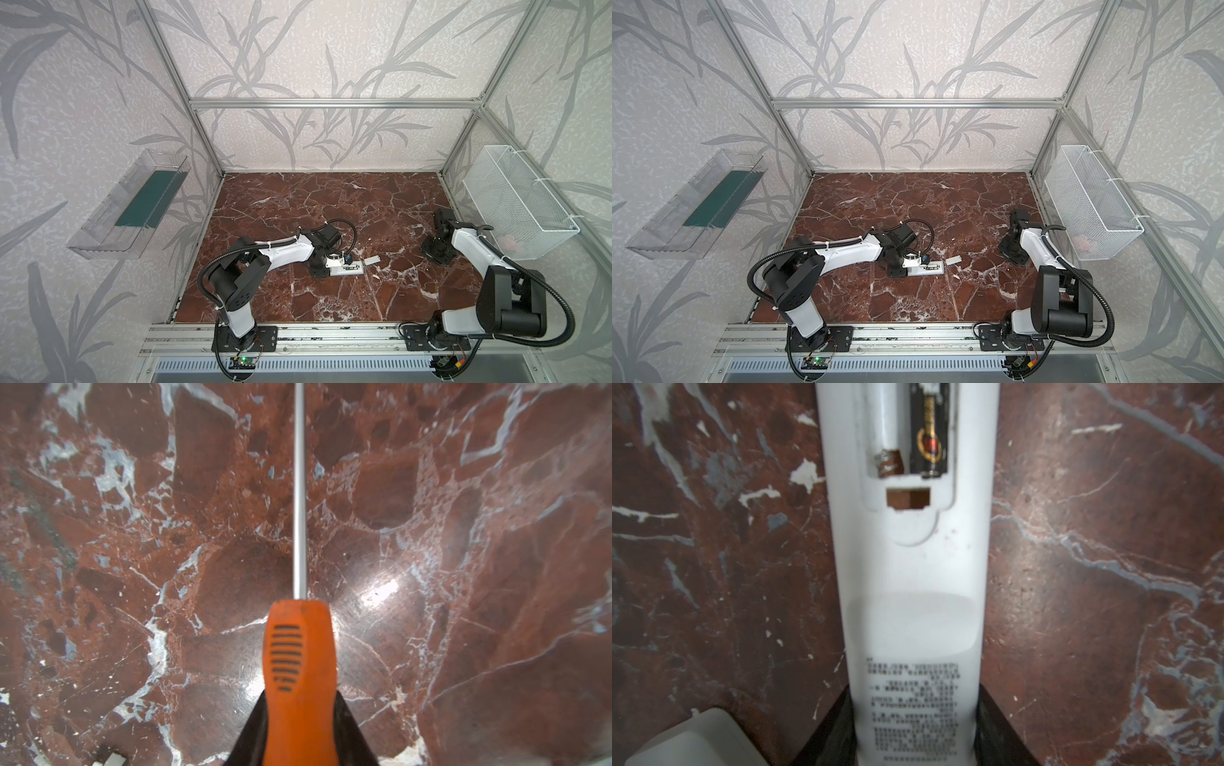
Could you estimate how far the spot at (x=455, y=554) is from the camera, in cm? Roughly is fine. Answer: 12 cm.
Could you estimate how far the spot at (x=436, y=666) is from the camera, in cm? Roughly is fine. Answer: 14 cm.
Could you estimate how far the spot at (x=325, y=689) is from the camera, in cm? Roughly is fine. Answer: 6 cm.
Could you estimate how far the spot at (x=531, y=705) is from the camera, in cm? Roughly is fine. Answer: 14 cm.
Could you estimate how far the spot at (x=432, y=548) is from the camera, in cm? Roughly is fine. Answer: 12 cm.
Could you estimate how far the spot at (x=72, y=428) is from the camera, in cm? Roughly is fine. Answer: 11 cm.
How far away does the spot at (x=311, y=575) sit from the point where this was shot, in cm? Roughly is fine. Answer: 12 cm.
